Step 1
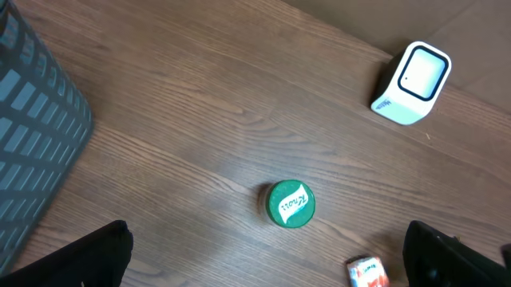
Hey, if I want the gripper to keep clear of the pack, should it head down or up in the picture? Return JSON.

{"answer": "up"}

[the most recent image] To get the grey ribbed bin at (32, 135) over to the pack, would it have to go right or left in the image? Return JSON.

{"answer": "right"}

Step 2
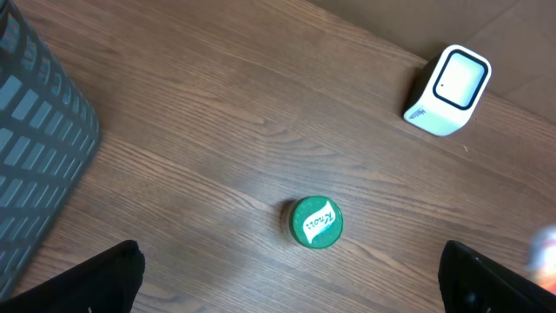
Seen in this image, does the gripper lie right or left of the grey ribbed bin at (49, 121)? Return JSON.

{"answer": "right"}

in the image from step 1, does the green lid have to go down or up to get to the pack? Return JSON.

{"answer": "down"}

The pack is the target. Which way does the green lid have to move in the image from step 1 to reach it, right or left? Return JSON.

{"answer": "right"}

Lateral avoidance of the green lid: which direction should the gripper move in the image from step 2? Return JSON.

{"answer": "left"}

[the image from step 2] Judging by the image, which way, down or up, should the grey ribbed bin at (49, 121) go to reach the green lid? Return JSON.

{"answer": "down"}

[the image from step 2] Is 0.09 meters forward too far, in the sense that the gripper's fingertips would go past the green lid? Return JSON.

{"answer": false}

